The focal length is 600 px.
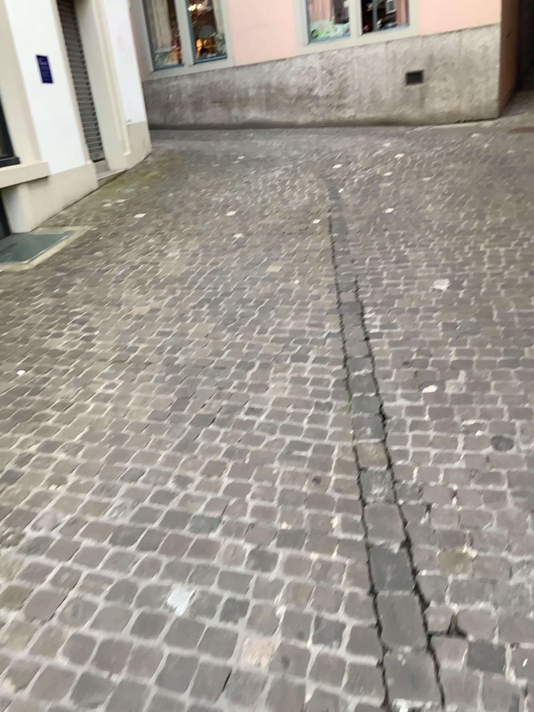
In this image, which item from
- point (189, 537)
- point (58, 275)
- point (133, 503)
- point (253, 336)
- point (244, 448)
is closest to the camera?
point (189, 537)

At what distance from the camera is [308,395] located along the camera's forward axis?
2.72m

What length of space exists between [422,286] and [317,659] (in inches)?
99.8

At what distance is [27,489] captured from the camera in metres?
2.27

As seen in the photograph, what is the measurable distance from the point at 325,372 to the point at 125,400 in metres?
0.96

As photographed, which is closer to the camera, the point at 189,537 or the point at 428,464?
the point at 189,537

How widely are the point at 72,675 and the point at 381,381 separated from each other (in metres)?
1.75

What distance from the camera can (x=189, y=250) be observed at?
477 centimetres

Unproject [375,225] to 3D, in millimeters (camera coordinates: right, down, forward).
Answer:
(889, -996, 4820)

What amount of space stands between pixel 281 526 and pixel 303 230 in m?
3.35

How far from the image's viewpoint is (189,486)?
7.27 feet

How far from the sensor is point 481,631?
5.19 ft

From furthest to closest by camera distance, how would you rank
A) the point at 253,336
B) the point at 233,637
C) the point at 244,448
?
the point at 253,336 → the point at 244,448 → the point at 233,637

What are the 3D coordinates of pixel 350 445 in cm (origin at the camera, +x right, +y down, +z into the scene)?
(34, 39, 237)

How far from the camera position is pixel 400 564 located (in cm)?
181

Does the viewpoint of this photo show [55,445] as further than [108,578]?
Yes

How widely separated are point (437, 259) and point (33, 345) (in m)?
2.62

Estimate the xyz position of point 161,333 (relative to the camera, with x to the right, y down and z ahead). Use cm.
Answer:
(-60, -8, 341)

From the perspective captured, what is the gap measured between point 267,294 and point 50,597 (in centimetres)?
237

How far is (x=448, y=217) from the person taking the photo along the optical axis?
4707 mm

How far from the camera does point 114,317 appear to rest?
370 centimetres

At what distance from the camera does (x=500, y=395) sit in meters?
2.51

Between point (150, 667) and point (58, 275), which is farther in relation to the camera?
point (58, 275)
